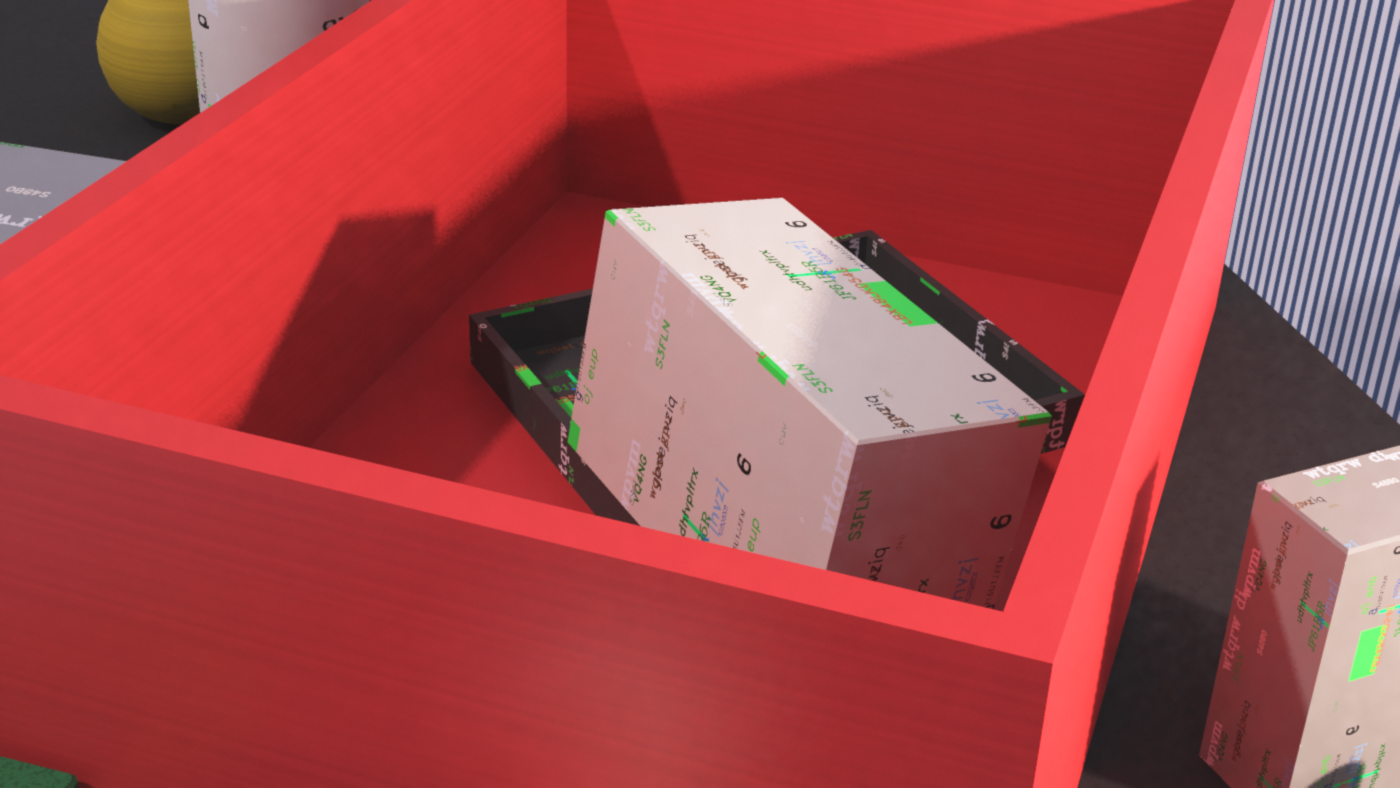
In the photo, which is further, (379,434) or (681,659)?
(379,434)

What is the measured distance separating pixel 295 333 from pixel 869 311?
178 mm

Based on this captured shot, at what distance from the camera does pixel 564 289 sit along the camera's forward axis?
696mm

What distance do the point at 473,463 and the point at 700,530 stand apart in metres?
0.112

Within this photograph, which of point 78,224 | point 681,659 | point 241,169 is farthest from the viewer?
point 241,169

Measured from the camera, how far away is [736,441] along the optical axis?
49.1cm

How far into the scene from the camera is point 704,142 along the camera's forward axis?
734 millimetres

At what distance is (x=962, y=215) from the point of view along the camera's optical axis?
0.712 m

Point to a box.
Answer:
(796, 403)

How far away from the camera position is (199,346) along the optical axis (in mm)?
530

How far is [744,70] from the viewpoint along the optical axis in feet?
2.343

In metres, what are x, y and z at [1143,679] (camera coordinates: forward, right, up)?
(0.524, 0.118, -0.076)

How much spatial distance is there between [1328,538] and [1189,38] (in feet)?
0.868

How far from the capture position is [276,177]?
550 millimetres

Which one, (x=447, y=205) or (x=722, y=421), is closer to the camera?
(x=722, y=421)

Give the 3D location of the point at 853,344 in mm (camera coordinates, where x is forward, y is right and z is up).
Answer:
(489, 38, 12)

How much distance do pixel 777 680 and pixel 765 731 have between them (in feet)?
0.042

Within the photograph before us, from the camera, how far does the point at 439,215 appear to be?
25.91 inches
